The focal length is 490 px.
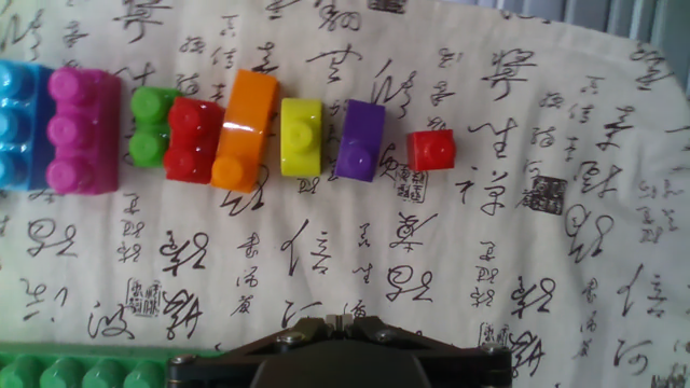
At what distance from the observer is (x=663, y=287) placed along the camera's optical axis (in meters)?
0.43

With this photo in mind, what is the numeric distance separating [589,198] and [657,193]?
62 millimetres

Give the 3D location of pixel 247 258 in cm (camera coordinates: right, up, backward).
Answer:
(-8.5, -5.8, -41.2)

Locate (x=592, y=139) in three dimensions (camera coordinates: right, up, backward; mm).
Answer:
(209, 43, -419)

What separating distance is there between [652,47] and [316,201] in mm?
289

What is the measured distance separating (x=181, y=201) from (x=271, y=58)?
13.9 cm

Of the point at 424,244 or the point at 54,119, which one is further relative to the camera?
the point at 424,244

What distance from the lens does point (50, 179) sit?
34.7 centimetres

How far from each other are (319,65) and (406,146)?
0.10 meters

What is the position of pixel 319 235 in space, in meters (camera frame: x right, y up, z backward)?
(-0.024, -0.039, -0.414)

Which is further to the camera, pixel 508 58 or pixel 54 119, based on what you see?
pixel 508 58

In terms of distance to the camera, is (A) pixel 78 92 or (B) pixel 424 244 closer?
(A) pixel 78 92

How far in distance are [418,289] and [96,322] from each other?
0.895ft

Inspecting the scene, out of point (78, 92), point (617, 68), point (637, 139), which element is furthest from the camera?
point (637, 139)

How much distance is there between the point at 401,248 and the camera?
16.52 inches

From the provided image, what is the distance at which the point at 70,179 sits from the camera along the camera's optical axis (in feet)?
1.14

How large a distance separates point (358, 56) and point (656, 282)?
32.7cm

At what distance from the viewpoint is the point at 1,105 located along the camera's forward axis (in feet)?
1.15

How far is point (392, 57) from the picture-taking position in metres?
0.41

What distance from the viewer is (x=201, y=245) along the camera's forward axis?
0.41m

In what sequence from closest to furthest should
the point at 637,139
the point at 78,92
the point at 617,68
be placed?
the point at 78,92
the point at 617,68
the point at 637,139

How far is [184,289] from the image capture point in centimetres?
41.1

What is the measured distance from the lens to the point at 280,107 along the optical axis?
1.324 ft
